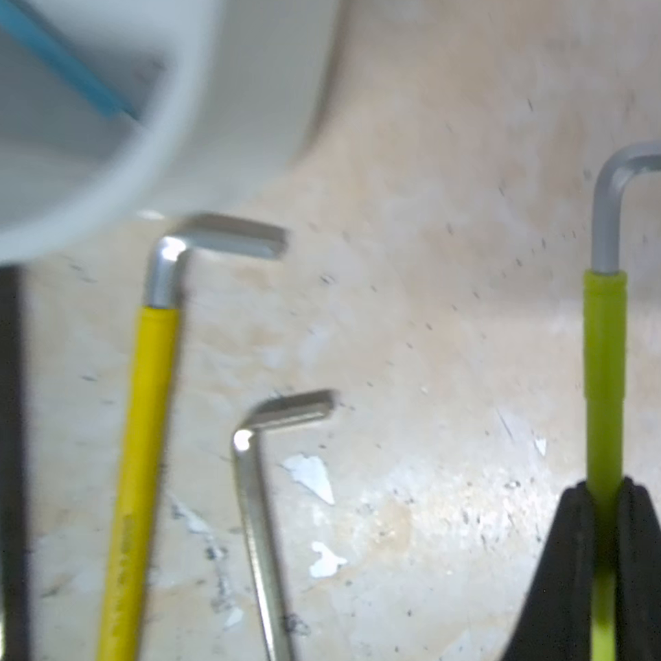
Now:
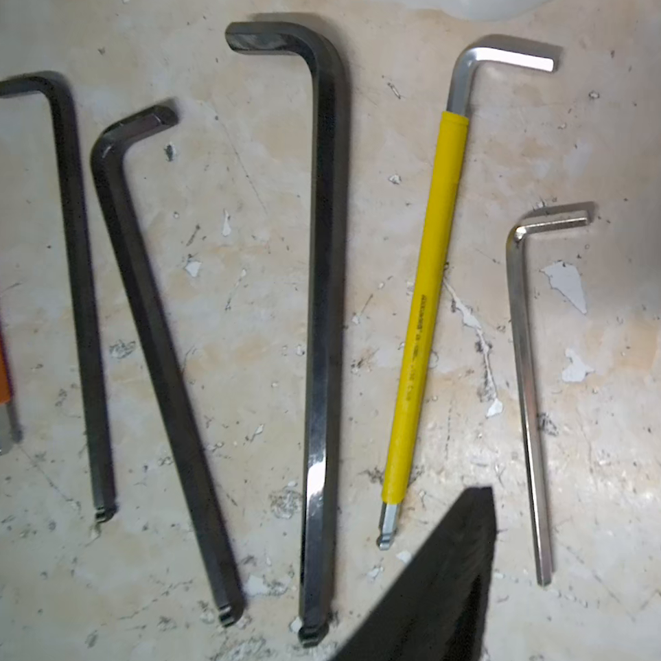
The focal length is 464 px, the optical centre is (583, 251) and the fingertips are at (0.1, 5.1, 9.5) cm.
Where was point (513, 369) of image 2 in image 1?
[253, 572]
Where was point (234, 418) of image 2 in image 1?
out of view
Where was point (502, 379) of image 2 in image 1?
[241, 585]
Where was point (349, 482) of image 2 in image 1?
out of view
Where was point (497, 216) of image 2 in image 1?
[224, 410]
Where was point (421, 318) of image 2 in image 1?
[126, 540]
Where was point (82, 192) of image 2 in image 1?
out of view
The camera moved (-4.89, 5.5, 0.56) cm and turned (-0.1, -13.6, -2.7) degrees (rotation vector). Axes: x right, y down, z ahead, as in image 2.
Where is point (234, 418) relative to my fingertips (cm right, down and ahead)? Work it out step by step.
Match in image 1: out of view, so can't triangulate
Depth ≈ 19.3 cm
Right of the camera ≈ -14.6 cm
Down from the camera ≈ 6.5 cm
Offset = (right, down, depth) - fingertips = (-14.6, 6.5, 19.3) - (0.1, 5.1, 9.5) = (-14.7, 1.4, 9.8) cm
Would closing now pinch that exact spot? no
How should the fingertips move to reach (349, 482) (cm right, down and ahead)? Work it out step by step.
Match in image 1: out of view, so can't triangulate
Depth ≈ 18.6 cm
Right of the camera ≈ -9.4 cm
Down from the camera ≈ 8.7 cm
Offset = (right, down, depth) - fingertips = (-9.4, 8.7, 18.6) - (0.1, 5.1, 9.5) = (-9.5, 3.6, 9.1) cm
Would closing now pinch that exact spot? no
